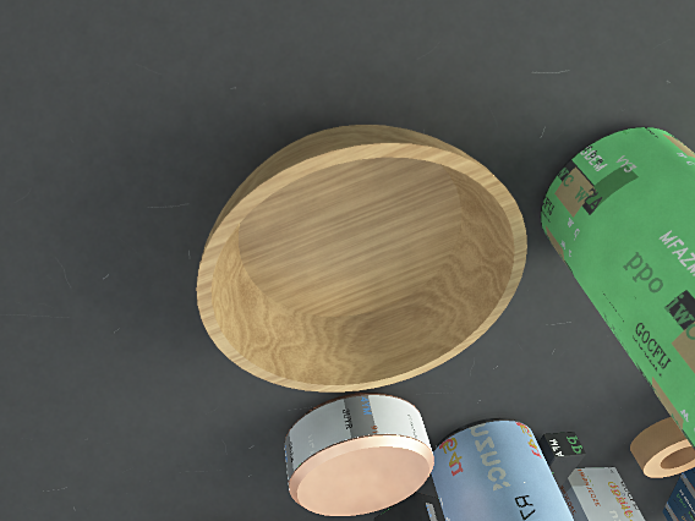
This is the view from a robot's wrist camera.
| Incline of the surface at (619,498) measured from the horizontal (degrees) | 90 deg |
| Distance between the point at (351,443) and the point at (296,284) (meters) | 0.099 metres |
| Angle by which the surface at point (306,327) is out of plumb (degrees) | 25 deg |
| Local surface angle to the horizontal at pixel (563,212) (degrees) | 90 deg |
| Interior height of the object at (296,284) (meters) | 0.032 metres |
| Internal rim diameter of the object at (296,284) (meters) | 0.116 metres |
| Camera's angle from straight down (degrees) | 42 deg |
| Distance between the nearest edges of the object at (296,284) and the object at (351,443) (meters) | 0.052 metres |
